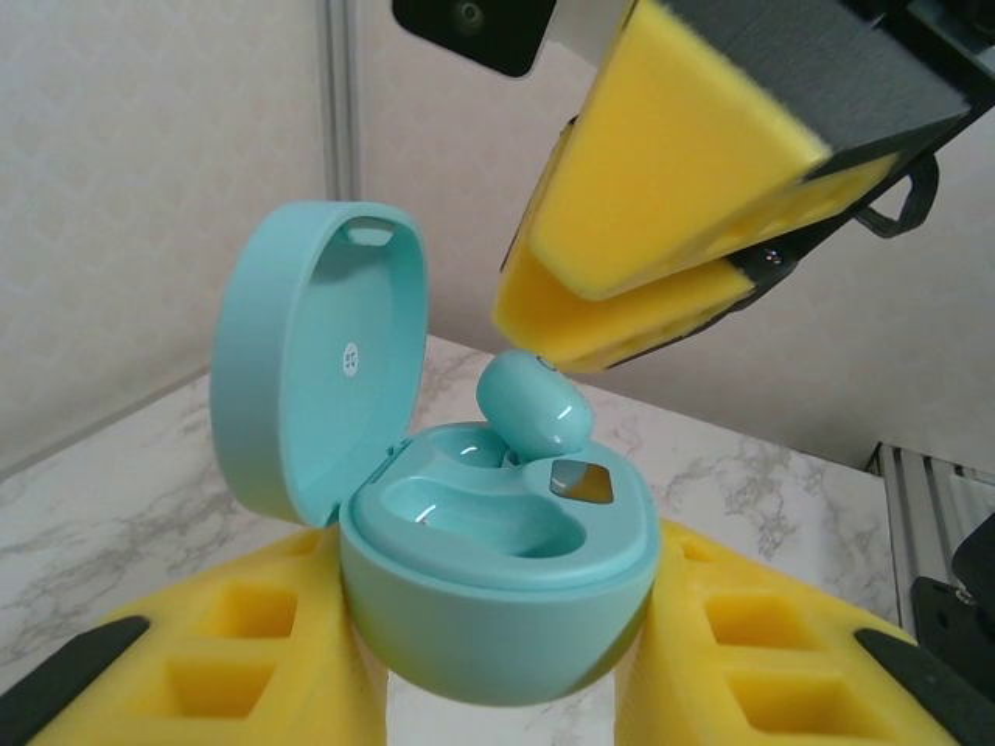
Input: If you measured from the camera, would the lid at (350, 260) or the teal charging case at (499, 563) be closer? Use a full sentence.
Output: Between the lid at (350, 260) and the teal charging case at (499, 563), the lens is nearest to the teal charging case.
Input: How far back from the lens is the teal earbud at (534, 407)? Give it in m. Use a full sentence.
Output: Along the camera's viewing axis, the teal earbud at (534, 407) is 0.101 m out.
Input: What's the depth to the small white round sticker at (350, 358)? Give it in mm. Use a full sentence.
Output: The camera is separated from the small white round sticker at (350, 358) by 112 mm.
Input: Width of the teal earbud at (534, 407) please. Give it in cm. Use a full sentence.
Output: Width-wise, the teal earbud at (534, 407) comes in at 2.1 cm.
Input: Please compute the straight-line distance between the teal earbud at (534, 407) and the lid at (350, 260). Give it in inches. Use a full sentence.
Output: A straight line from the teal earbud at (534, 407) to the lid at (350, 260) would be 1.6 in long.
